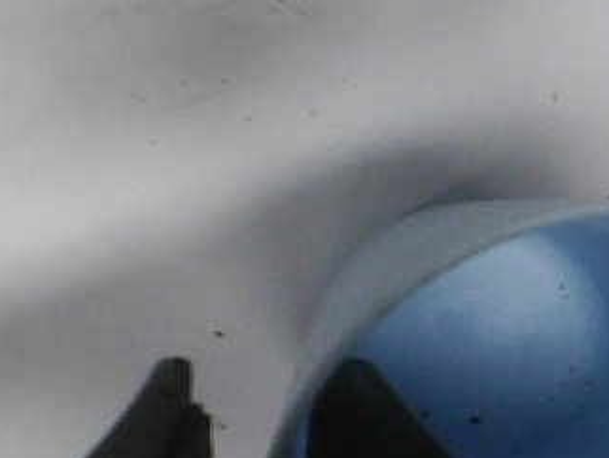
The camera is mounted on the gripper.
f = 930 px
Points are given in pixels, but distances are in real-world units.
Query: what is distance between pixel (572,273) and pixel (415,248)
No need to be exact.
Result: approximately 0.03 m
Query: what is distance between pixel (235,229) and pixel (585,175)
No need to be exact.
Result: approximately 0.07 m
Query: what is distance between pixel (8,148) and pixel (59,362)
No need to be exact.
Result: approximately 0.04 m
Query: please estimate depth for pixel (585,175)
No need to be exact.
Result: approximately 0.18 m
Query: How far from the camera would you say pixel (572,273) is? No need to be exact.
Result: approximately 0.18 m
